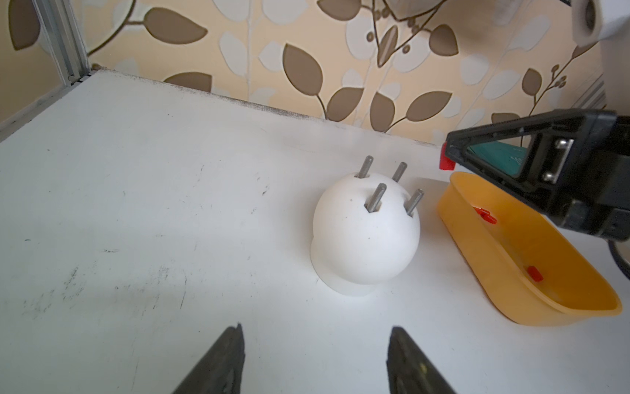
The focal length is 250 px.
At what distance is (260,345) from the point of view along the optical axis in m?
0.224

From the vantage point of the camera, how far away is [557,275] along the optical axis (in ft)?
1.261

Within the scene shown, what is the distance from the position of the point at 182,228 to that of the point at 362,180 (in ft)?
0.688

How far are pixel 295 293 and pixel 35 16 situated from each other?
57.8cm

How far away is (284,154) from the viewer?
44.4 cm

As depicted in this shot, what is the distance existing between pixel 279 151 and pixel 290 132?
77 mm

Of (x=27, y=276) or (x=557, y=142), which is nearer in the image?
(x=557, y=142)

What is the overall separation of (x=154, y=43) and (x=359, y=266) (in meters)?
0.547

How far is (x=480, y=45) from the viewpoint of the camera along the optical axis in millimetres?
554

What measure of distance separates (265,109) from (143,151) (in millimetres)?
262

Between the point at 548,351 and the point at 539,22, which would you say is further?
the point at 539,22

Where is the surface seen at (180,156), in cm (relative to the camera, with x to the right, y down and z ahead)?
(-19.8, -5.6, 36.6)

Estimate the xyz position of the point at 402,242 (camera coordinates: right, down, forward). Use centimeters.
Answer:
(8.2, 4.0, 23.0)

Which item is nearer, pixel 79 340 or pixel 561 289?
pixel 79 340

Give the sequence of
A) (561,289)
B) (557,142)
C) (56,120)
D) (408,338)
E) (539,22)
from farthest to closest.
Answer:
(539,22) → (561,289) → (56,120) → (557,142) → (408,338)

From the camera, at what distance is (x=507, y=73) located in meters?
0.604

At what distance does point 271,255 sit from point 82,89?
0.421 m

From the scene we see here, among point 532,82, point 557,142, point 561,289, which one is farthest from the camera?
point 532,82

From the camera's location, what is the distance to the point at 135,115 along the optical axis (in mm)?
403

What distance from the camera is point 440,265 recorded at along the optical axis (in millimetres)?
362

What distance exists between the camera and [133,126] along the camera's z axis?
15.12 inches

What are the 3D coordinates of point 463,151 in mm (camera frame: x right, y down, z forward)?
(124, -36, 207)

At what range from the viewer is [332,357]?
0.235 m
